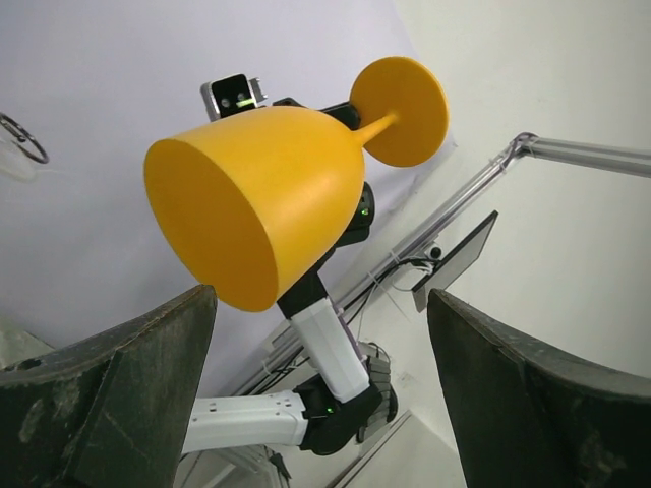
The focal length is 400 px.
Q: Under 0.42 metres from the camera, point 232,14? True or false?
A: false
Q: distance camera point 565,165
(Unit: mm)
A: approximately 1143 millimetres
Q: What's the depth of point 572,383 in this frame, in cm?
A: approximately 6.6 centimetres
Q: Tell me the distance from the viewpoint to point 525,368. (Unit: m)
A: approximately 0.080 metres
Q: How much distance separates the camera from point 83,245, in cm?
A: approximately 65.5 centimetres
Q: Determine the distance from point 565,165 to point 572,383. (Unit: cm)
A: approximately 128.7 centimetres
